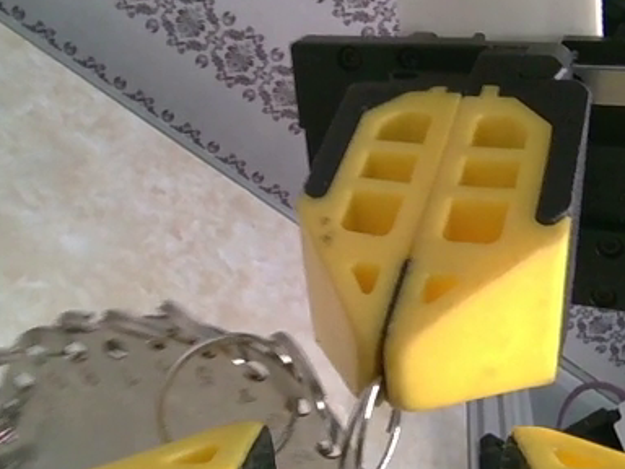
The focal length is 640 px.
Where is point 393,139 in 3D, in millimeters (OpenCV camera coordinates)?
(17, -20, 134)

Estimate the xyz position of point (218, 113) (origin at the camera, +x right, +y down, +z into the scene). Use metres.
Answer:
(-0.100, -0.133, 0.712)

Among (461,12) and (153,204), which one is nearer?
(461,12)

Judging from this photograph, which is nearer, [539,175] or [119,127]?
[539,175]

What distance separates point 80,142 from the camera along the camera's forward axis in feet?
1.836

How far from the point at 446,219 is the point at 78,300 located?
1.273ft

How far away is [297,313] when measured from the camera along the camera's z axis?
571 millimetres

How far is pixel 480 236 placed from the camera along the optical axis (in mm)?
112

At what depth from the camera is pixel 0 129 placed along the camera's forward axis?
1.701ft

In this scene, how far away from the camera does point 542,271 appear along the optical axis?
102mm

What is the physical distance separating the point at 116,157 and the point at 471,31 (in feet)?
1.528

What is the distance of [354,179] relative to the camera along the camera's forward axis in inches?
4.82

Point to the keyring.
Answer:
[116,372]

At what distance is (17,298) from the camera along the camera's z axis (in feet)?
1.400

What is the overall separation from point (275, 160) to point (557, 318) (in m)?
0.633

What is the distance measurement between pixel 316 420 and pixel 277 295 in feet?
1.516

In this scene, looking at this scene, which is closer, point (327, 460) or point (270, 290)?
point (327, 460)

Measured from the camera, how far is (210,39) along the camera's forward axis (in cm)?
67.0
